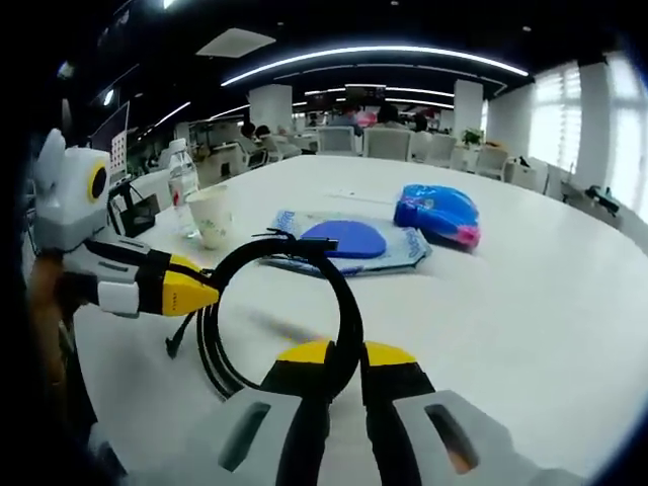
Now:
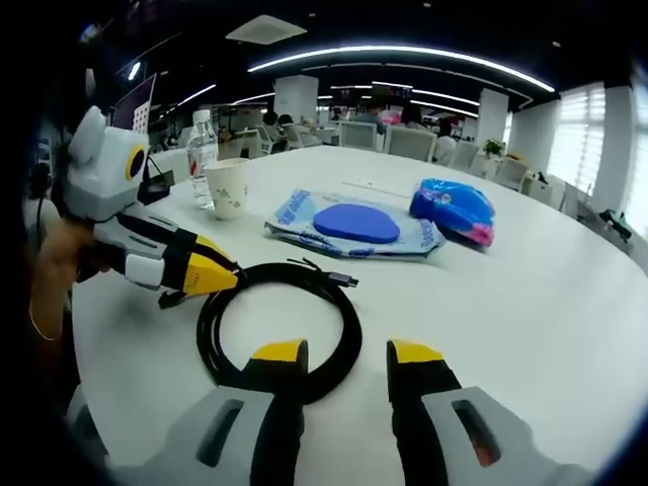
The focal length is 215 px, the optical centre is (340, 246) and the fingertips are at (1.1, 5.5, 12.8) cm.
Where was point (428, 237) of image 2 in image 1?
[415, 247]
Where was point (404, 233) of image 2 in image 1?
[391, 245]
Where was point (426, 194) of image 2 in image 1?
[409, 202]
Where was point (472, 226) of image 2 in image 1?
[457, 229]
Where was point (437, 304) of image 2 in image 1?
[429, 314]
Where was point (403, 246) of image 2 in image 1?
[391, 259]
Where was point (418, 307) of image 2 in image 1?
[411, 319]
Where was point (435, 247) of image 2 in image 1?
[423, 257]
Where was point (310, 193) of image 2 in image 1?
[294, 213]
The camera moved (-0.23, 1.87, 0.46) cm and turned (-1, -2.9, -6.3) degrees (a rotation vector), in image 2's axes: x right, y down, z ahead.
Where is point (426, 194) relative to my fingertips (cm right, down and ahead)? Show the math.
Match in image 1: (409, 202)
Lens distortion: too large to triangulate
Depth: about 29.5 cm
Right of the camera: about 12.9 cm
Down from the camera: about -7.7 cm
Offset = (right, down, depth) - fingertips = (12.9, -7.7, 29.5) - (1.1, 5.5, 12.8) = (11.8, -13.2, 16.7) cm
Would the fingertips close on that exact spot? no
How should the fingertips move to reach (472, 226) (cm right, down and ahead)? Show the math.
Match in image 1: (457, 229)
Lens distortion: too large to triangulate
Depth: about 26.1 cm
Right of the camera: about 18.6 cm
Down from the camera: about -2.9 cm
Offset = (right, down, depth) - fingertips = (18.6, -2.9, 26.1) - (1.1, 5.5, 12.8) = (17.5, -8.4, 13.3) cm
Would the fingertips close on that exact spot? no
